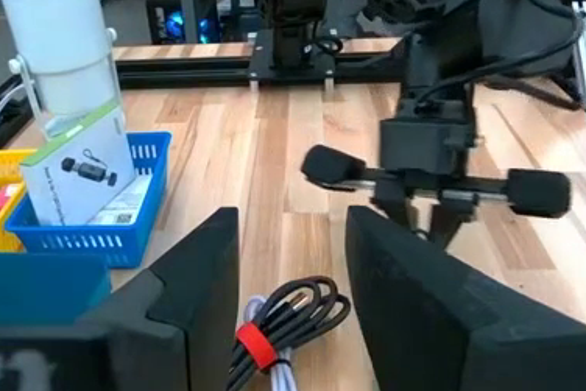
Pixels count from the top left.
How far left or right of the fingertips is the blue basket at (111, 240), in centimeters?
left 12.6cm
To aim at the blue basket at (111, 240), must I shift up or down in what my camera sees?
down
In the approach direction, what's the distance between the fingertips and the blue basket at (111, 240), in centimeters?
roughly 26.4cm
